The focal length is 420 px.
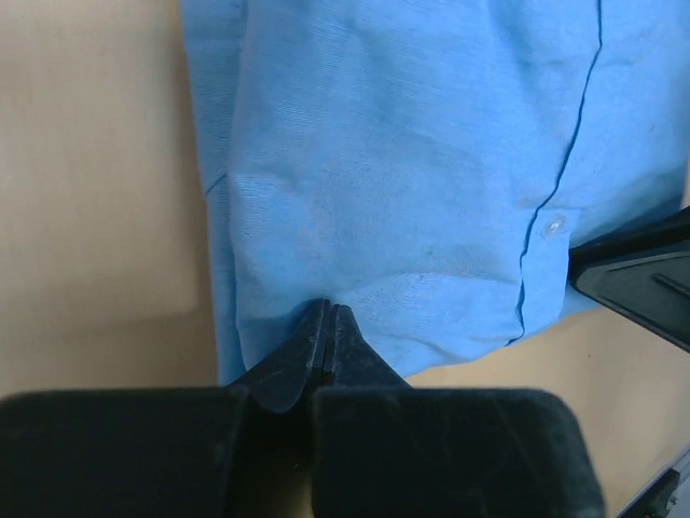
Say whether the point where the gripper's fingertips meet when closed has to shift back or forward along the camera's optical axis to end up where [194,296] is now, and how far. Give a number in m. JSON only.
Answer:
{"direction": "back", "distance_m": 0.023}

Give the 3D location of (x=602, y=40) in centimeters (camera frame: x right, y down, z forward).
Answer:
(10.0, -8.9, 16.5)

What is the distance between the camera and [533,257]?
0.630 ft

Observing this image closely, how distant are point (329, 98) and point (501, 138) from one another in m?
0.072

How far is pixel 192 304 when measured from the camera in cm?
12.7

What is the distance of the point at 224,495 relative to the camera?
33 millimetres

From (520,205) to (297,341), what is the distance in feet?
0.389

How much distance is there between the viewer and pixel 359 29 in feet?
0.374

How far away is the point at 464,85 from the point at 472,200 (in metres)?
0.040

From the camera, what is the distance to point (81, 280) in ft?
0.357

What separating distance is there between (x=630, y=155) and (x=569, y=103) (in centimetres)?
6.3

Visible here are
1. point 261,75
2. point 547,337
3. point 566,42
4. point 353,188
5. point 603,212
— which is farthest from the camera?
point 547,337

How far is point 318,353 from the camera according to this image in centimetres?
9.7

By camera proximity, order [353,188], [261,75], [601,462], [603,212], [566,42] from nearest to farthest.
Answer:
[261,75] → [353,188] → [566,42] → [603,212] → [601,462]

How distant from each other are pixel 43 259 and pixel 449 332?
13.9 centimetres

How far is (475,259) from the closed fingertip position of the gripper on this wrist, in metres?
0.063

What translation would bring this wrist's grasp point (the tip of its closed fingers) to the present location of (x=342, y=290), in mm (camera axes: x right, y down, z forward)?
(4, -8, -7)

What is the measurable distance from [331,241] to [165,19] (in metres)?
0.073

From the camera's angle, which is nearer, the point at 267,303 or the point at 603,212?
the point at 267,303

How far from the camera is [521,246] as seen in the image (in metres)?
0.185

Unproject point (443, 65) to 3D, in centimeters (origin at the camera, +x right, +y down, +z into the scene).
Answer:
(3.0, -6.2, 12.9)

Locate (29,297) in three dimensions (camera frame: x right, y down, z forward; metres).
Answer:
(-0.079, 0.008, 0.104)

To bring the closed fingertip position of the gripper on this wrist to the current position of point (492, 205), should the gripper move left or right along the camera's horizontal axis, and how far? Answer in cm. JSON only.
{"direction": "right", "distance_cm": 6.1}

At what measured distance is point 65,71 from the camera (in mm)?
96

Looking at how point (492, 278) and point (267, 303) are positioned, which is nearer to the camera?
point (267, 303)

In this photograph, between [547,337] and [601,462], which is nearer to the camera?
[547,337]

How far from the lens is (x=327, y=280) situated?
137mm
